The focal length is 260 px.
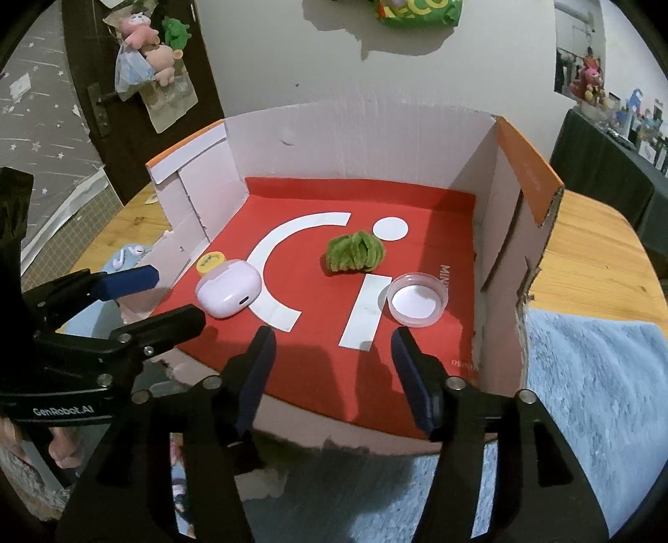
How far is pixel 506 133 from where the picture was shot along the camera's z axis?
13.2 centimetres

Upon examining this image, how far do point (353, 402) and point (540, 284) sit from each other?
0.607ft

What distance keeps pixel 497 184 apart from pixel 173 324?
238mm

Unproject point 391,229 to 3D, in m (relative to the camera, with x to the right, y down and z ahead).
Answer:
(0.055, -0.034, 0.229)

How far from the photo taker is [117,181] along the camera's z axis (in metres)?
0.767

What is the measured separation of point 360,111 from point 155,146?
120.5 cm

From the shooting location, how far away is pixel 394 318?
0.546 feet

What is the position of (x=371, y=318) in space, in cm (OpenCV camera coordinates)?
(2.7, 3.5, 17.0)

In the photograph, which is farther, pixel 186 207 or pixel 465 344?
pixel 186 207

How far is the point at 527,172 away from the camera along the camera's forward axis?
10.0cm

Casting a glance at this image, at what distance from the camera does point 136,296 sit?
0.178m

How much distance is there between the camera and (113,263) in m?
0.262

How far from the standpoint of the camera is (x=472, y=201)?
20.9 cm

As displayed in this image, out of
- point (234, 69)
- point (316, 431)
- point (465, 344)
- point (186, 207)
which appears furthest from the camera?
point (234, 69)

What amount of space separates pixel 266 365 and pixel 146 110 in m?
1.320

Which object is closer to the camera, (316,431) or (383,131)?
(316,431)

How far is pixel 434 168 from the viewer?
207 mm

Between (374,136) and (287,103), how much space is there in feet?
4.000

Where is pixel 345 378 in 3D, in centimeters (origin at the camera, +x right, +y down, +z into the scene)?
(0.8, 6.6, 14.2)

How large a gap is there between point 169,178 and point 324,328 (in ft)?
0.632

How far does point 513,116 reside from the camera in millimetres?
783

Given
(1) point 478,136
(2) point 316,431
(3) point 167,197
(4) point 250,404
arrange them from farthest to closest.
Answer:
(3) point 167,197 > (1) point 478,136 > (2) point 316,431 > (4) point 250,404

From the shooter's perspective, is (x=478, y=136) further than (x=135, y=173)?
No
